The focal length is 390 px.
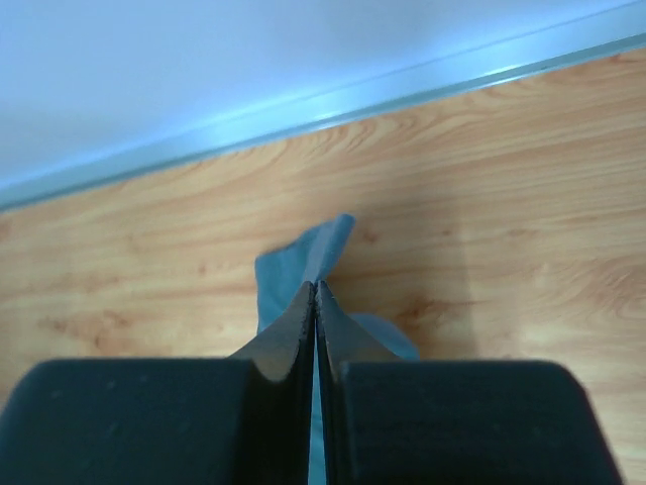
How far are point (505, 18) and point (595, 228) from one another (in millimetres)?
147

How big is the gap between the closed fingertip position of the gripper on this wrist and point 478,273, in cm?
15.4

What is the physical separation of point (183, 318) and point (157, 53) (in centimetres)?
21.3

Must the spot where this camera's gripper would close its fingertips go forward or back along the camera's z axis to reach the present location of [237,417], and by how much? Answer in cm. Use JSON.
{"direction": "back", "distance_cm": 11.8}

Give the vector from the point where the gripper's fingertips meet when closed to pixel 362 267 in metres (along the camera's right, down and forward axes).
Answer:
(0.034, -0.001, 0.140)

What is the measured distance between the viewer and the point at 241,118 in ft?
1.120

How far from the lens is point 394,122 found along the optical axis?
0.288 meters

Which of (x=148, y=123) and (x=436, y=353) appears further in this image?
(x=148, y=123)

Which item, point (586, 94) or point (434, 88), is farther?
point (434, 88)

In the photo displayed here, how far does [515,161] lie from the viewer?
0.256 metres

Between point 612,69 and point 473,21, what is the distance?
9.0 cm

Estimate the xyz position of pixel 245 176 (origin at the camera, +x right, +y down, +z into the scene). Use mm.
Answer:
(-61, -54, 331)

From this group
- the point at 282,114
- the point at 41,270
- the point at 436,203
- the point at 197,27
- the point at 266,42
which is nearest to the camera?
the point at 197,27

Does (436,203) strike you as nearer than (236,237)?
Yes

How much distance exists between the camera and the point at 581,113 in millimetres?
244

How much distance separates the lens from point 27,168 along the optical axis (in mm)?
407

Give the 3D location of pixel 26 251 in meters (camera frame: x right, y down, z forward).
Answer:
(-0.324, 0.011, 0.429)

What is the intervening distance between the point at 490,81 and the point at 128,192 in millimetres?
329

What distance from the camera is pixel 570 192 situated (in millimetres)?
243

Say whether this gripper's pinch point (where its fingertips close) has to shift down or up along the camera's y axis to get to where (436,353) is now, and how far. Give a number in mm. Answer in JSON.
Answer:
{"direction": "down", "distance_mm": 56}

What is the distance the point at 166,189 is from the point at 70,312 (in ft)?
0.559

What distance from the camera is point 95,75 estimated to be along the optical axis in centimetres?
26.1

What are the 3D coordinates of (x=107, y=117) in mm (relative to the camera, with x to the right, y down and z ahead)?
(-176, -102, 322)

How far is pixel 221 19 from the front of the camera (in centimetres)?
22.3

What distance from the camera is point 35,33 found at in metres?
0.217

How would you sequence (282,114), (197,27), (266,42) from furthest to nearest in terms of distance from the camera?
(282,114) → (266,42) → (197,27)

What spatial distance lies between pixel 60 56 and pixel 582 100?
1.075 feet
